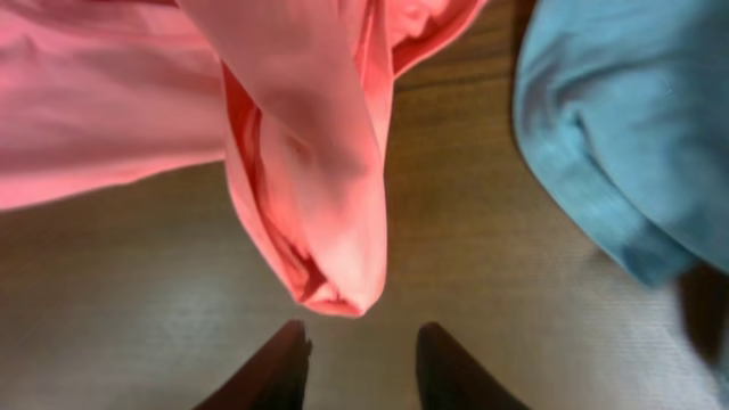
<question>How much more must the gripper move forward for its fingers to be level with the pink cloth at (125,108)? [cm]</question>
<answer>About 15.9cm along the axis.</answer>
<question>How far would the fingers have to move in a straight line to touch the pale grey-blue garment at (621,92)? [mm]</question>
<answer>Distance is 140mm.</answer>
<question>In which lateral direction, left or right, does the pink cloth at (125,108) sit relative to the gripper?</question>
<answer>Left, as far as I can tell.</answer>
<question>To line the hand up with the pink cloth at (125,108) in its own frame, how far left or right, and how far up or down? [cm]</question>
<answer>It's 14.7cm to the left and 3.0cm up.</answer>
